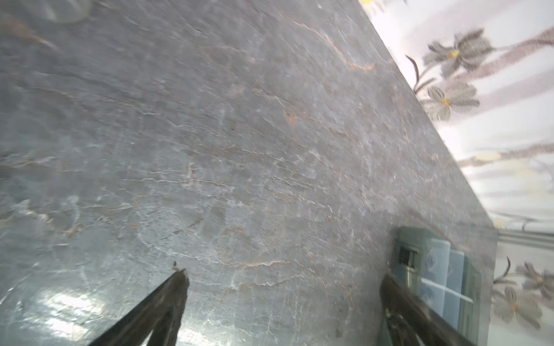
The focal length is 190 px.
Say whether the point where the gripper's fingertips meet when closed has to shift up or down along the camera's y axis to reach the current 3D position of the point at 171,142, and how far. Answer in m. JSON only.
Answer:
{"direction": "up", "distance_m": 0.076}

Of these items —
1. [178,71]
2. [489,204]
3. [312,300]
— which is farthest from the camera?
[489,204]

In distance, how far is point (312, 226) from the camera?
259mm

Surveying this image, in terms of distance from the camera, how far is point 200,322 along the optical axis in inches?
7.33

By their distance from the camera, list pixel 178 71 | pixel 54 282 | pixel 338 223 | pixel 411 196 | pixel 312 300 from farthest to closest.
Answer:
pixel 411 196 > pixel 338 223 > pixel 312 300 > pixel 178 71 > pixel 54 282

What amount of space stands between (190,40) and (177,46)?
0.60 inches

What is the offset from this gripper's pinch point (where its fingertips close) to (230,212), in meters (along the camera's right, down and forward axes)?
(-0.055, -0.009, 0.111)

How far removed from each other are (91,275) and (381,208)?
14.64 inches

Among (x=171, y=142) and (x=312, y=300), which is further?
(x=312, y=300)

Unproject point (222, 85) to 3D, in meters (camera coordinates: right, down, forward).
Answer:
(-0.064, -0.087, 0.211)

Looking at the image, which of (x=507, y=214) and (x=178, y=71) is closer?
(x=178, y=71)

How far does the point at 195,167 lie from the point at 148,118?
0.06 meters

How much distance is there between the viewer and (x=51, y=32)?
0.15 metres

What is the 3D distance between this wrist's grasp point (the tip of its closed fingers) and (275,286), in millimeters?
153

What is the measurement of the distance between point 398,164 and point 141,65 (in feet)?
1.33

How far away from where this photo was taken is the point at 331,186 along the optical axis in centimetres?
28.0

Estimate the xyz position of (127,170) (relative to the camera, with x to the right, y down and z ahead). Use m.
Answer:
(-0.132, 0.000, 0.165)

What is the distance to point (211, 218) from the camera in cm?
19.7

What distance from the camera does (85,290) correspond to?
0.488 ft

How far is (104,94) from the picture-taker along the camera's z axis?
0.16m

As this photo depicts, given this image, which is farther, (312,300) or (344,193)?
(344,193)

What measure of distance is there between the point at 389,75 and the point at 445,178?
28.2 cm

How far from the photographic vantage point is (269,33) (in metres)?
0.24

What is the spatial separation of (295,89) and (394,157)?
0.23 metres

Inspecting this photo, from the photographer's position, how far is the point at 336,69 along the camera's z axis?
0.987ft

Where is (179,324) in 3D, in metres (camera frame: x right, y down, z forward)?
(-0.048, 0.068, 0.091)

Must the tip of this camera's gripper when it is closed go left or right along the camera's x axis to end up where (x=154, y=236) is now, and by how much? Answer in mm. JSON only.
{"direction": "left", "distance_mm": 114}
